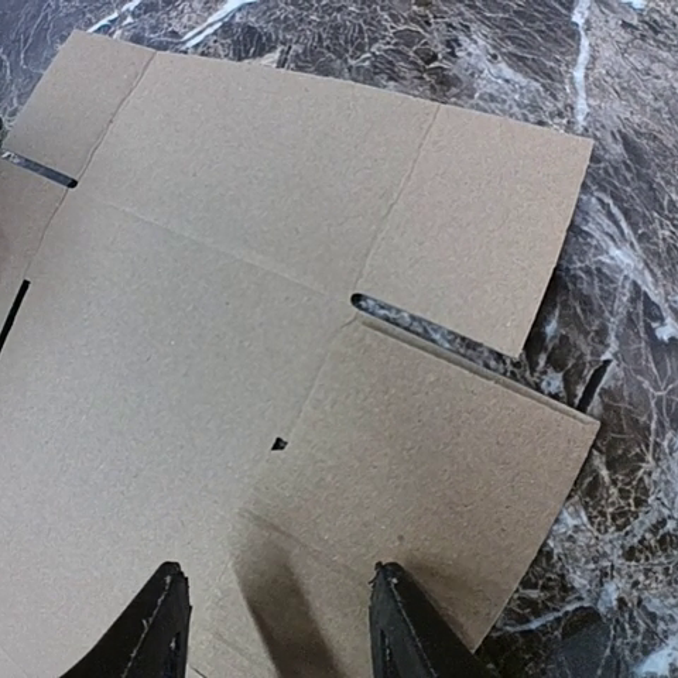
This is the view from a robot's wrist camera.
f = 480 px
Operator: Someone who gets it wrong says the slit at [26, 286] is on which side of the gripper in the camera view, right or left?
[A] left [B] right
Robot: [B] right
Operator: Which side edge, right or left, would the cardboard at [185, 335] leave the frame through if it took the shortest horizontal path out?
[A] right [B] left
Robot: [B] left
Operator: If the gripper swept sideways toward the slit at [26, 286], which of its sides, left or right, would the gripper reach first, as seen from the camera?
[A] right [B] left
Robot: [A] right
